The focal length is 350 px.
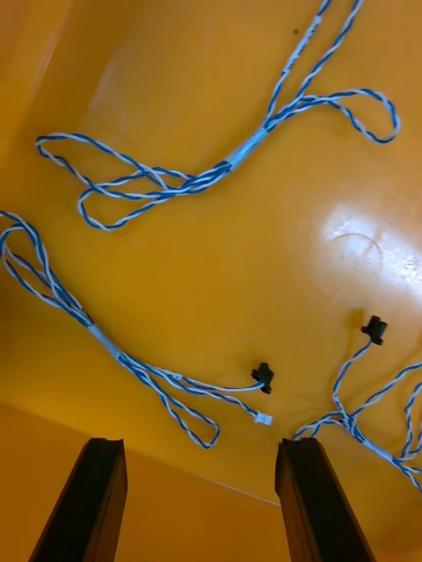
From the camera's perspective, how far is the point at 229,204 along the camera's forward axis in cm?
14.7

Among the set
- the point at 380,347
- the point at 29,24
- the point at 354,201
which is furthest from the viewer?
the point at 380,347

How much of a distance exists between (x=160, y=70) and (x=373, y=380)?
0.571 feet

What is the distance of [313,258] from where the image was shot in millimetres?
157

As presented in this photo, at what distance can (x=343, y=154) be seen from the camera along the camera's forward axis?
0.15m

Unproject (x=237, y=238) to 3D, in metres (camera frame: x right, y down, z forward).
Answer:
(0.015, -0.018, 0.151)

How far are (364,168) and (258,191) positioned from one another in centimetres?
4.7

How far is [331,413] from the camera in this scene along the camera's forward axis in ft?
0.59

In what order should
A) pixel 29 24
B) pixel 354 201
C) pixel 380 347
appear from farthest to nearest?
pixel 380 347 → pixel 354 201 → pixel 29 24

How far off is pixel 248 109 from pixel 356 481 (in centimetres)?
20.4

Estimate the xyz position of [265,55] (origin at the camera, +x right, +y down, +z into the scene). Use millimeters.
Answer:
(24, -88, 134)

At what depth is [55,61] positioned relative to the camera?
0.417 feet

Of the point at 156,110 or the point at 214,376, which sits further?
the point at 214,376

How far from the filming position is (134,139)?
0.14 meters

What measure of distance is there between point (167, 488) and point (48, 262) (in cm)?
12.2

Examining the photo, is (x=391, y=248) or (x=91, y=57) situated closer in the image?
(x=91, y=57)

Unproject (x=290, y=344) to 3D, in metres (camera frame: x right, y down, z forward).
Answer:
(0.042, 0.031, 0.167)

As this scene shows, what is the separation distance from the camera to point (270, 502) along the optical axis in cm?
19.3

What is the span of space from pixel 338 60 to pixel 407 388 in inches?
6.30

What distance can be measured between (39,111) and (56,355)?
10.2 centimetres

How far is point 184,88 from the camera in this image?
13.4cm

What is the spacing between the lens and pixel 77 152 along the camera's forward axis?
5.35 inches
